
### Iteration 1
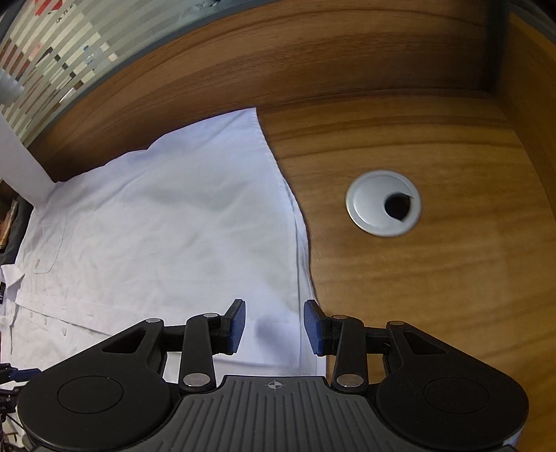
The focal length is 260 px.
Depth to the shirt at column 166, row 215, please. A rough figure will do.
235 millimeters
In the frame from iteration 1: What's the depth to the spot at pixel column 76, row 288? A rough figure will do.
243 millimeters
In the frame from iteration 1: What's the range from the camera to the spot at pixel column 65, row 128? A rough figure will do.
287 millimeters

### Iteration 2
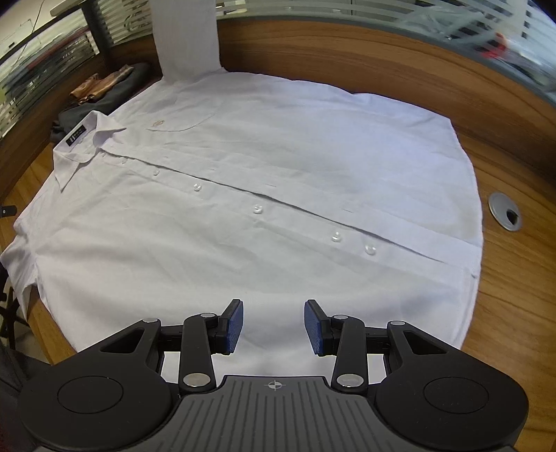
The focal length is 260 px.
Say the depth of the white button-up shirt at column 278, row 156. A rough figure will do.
295 millimeters
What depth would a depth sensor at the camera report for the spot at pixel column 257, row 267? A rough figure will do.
225 millimeters
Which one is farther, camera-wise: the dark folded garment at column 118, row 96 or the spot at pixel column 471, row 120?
The dark folded garment at column 118, row 96
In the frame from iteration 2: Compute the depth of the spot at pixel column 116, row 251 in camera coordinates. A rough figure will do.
254 millimeters

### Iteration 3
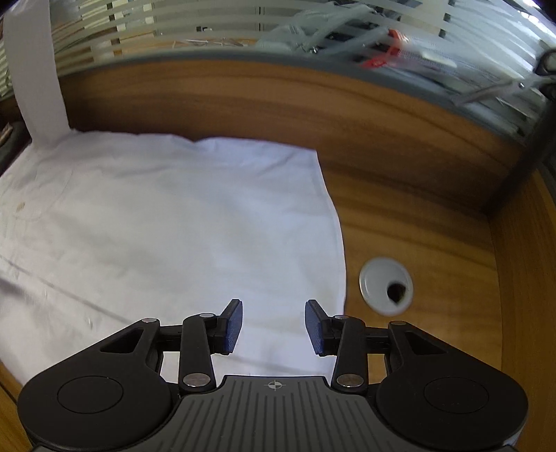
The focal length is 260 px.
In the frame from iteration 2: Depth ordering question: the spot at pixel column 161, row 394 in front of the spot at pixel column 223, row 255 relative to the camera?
Yes
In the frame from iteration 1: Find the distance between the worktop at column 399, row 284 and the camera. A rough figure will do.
149 millimeters
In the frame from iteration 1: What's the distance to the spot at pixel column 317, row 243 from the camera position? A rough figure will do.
179 millimeters
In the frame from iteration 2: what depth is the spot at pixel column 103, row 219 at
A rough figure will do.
288 millimeters
